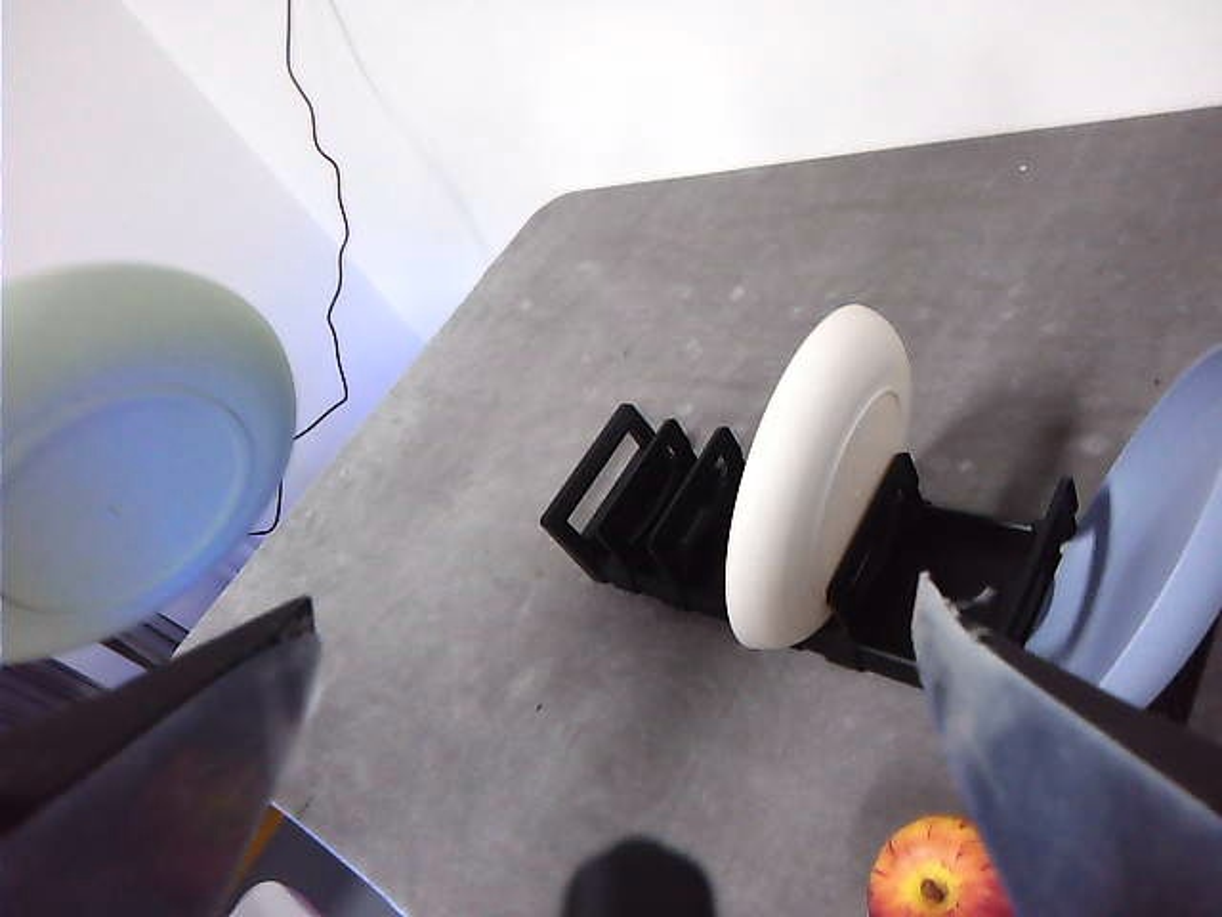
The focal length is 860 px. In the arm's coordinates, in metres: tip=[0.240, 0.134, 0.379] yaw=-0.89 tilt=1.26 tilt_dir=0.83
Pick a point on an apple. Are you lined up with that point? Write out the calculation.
Apple: at (930, 870)
Going straight down, the gripper lands: below the image
Offset right in the image ≈ 0.003 m
Offset up in the image ≈ 0.084 m
Image right, in the arm's axes = (cos(yaw), sin(yaw)) = (cos(-0.89), sin(-0.89)) = (0.629, -0.777)
Image up, in the arm's axes = (-sin(yaw), cos(yaw)) = (0.777, 0.629)
Move = offset right × image right + offset up × image up = 0.003 × (0.629, -0.777) + 0.084 × (0.777, 0.629) = (0.067, 0.051) m
Goal = tip + move = (0.240, 0.134) + (0.067, 0.051) = (0.307, 0.185) m
Length of the move = √(0.067² + 0.051²) = 0.084 m
Lined up (within 0.02 m)? 0.084 ≥ 0.02, so no
